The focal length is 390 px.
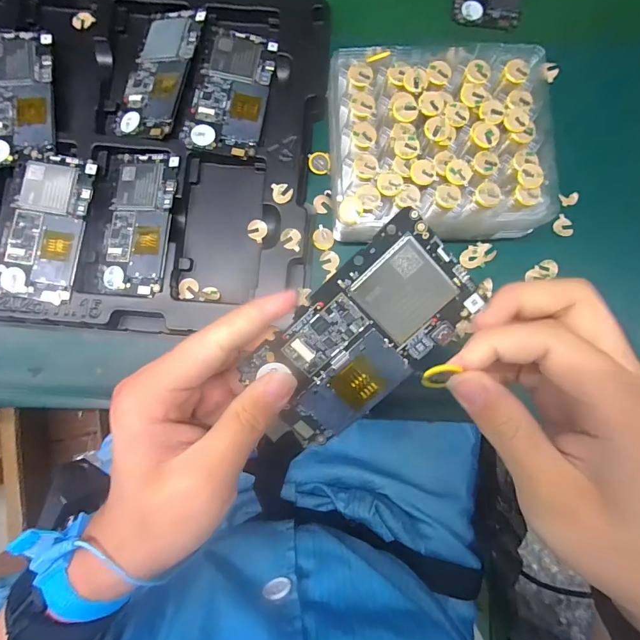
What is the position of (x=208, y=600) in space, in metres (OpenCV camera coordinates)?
(-0.073, 0.182, 0.248)

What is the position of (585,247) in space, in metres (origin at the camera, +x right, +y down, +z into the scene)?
(0.242, -0.066, 0.356)

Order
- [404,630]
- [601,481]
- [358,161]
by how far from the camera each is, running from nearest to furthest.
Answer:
[601,481] < [404,630] < [358,161]

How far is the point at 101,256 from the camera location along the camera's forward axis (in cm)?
33.6

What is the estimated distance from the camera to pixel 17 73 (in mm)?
335

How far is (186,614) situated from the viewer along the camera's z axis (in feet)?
0.78

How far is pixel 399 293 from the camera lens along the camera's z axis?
7.86 inches

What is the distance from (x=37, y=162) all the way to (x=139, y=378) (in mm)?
269

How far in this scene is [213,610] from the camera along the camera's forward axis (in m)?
0.24

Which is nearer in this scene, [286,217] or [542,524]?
[542,524]

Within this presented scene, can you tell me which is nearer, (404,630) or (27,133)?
(404,630)

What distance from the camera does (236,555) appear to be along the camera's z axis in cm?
30.6

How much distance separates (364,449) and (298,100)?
15.38 inches

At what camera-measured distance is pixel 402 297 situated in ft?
0.66

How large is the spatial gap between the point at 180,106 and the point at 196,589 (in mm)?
381

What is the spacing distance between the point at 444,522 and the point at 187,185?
1.504 ft

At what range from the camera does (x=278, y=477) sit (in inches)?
17.14

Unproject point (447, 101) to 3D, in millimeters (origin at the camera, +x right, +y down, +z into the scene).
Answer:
(100, -172, 306)

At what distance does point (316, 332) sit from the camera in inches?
8.02

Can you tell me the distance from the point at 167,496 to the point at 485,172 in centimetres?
31.1

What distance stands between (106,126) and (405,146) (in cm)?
26.6

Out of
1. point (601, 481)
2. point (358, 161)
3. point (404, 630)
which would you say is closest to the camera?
point (601, 481)

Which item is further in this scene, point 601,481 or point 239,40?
point 239,40
